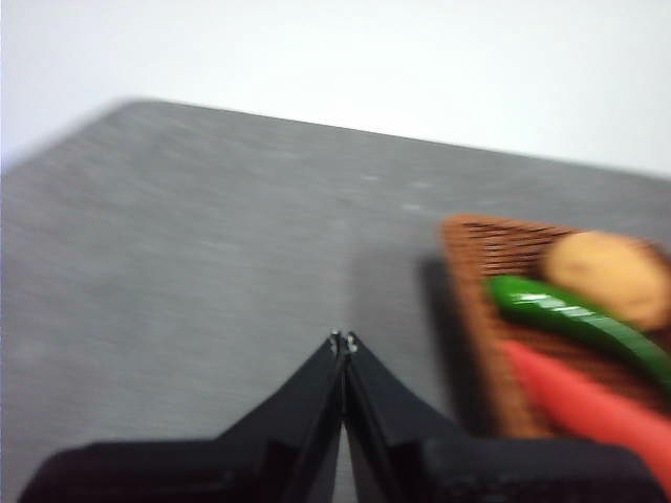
From the camera, how far is the point at column 212, row 174 (centimetres)? Number only. 52.3
Report the depth value at the point at column 426, row 156. Measure in centimetres. Number only. 69.0
Find the real distance, not the image one, between the carrot at pixel column 587, row 405 and the point at column 290, row 157. Measure in centimetres. Number only. 44.6
Give the depth of the carrot at pixel column 587, row 405 relative to the camera. Measure in centimetres. Number only. 26.4
